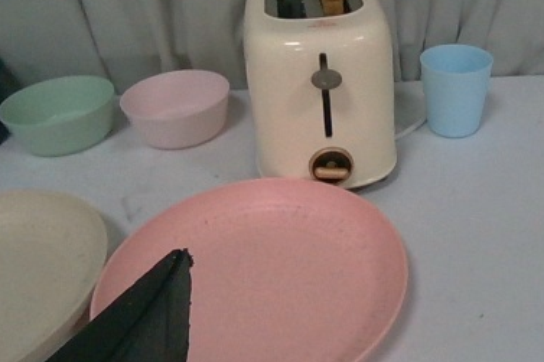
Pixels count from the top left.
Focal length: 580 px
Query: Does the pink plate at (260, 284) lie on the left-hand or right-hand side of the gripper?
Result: Left, I think.
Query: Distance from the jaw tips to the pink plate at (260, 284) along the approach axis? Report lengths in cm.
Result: Something like 25.1 cm.
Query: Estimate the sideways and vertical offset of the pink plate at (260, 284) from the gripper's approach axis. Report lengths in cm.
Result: Move 8.4 cm to the left and 26.6 cm down.
